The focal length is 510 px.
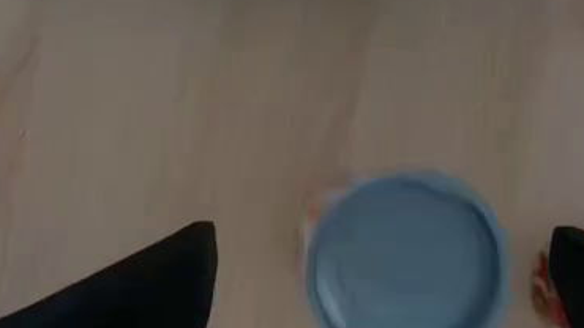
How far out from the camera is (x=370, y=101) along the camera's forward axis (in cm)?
24.9

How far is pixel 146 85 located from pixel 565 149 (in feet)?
0.706

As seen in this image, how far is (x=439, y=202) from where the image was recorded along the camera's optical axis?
15.7 centimetres

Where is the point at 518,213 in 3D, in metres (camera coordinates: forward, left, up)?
(0.257, -0.119, -0.026)

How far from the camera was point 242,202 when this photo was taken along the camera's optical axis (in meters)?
0.245

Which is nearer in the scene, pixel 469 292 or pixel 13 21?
pixel 469 292

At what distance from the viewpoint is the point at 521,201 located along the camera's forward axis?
257mm

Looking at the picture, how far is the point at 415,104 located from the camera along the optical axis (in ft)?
0.823

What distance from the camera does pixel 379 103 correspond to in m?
0.250

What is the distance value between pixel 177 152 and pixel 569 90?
20.5 cm

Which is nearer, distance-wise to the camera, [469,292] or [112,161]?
[469,292]

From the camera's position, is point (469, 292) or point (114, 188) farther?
point (114, 188)

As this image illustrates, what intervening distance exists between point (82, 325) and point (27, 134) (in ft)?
0.654

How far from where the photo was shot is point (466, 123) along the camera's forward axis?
0.253 meters

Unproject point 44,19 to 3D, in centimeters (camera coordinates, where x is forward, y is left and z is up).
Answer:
(24.1, 11.0, 6.5)

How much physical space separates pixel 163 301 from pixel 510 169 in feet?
0.723

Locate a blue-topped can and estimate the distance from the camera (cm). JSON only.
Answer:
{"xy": [408, 272], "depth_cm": 15.6}

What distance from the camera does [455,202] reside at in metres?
0.158
